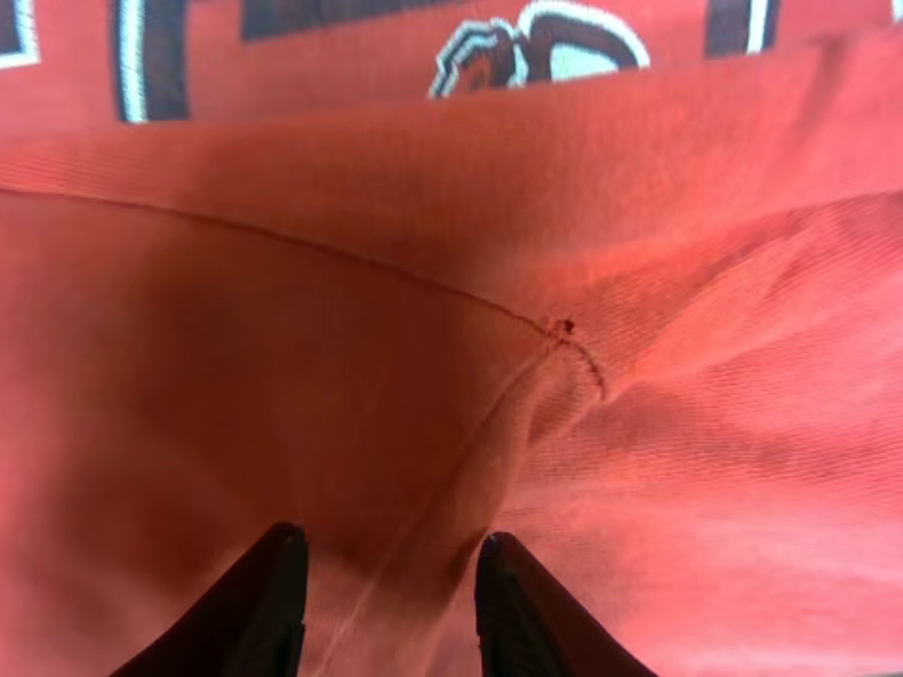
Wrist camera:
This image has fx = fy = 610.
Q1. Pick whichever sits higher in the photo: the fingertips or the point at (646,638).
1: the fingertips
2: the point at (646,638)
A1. 1

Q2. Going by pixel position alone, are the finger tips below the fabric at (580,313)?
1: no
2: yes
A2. 2

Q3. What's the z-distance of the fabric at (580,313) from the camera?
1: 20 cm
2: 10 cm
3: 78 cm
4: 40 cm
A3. 2

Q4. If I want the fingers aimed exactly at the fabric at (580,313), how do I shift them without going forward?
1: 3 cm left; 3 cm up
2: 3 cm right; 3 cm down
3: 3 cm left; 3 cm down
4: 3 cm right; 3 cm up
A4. 4

